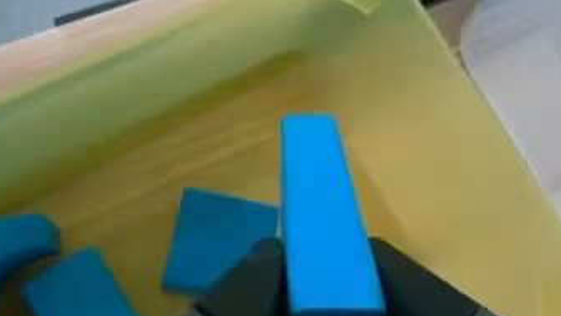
(1) Quick one: is the yellow bin seen at (475,184) right or left of the gripper in the frame?
(A) left (B) right
Solution: B
(2) Which way, up or down in the image, would the blue bar seen at (324,259) have to slide to end up at the yellow bin seen at (475,184)?
(A) down (B) up
Solution: B
(3) Going by the photo, to move the yellow bin seen at (475,184) to where the blue bar seen at (324,259) is, would you go right or left?
(A) right (B) left
Solution: B
(4) Is the yellow bin seen at (475,184) a place that the blue bar seen at (324,259) reaches by moving closer to the camera or farther from the camera?
(A) farther (B) closer
Solution: A
